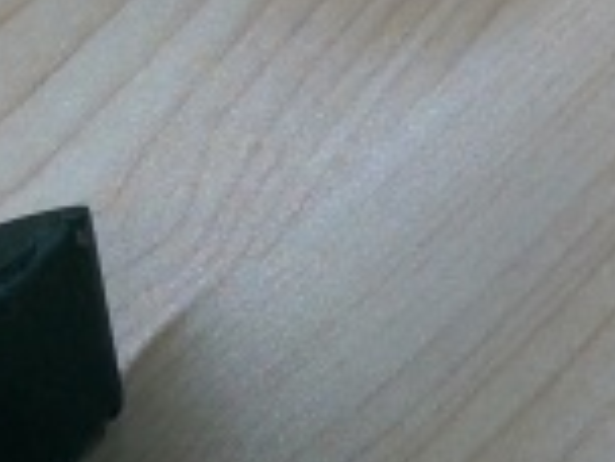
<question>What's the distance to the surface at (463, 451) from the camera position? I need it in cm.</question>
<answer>That's 9.2 cm.</answer>
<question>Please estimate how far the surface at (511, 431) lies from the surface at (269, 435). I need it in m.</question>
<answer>Estimated: 0.026 m.</answer>
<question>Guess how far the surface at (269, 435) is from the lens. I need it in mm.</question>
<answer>The depth is 97 mm.</answer>
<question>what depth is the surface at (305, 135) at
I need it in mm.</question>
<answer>111 mm or so.</answer>
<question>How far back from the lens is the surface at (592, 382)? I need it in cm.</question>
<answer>Maybe 9.3 cm.</answer>
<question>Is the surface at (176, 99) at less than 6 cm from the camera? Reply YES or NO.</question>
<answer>NO</answer>
